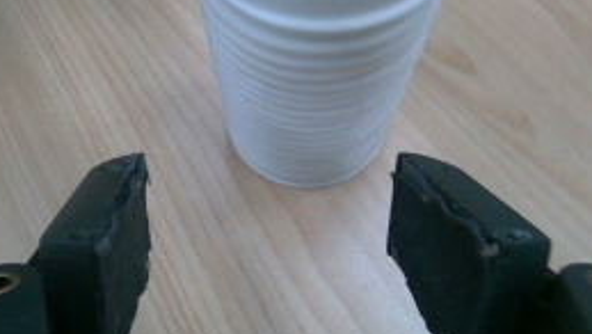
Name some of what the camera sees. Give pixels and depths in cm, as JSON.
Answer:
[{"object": "cups", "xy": [330, 37], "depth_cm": 12.6}]

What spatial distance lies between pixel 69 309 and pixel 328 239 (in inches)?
5.93

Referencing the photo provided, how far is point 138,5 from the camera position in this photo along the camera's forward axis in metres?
0.257

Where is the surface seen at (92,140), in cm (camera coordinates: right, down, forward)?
(-9.7, -1.3, 22.6)

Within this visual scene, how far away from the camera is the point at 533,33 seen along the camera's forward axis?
252 millimetres

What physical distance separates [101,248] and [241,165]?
157 mm

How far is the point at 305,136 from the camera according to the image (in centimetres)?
17.3

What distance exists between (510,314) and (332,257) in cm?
13.4

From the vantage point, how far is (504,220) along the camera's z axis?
0.078 metres

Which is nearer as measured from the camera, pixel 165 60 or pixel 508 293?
pixel 508 293

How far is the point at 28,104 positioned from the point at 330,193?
155 mm

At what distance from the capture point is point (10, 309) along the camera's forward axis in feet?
0.190

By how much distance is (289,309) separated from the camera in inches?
7.84

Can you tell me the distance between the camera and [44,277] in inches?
2.59

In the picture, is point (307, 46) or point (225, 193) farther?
point (225, 193)

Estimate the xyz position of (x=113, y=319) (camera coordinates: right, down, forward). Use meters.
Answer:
(-0.027, 0.023, 0.072)

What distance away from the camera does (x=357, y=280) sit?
20.5 centimetres

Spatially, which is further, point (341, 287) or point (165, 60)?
point (165, 60)
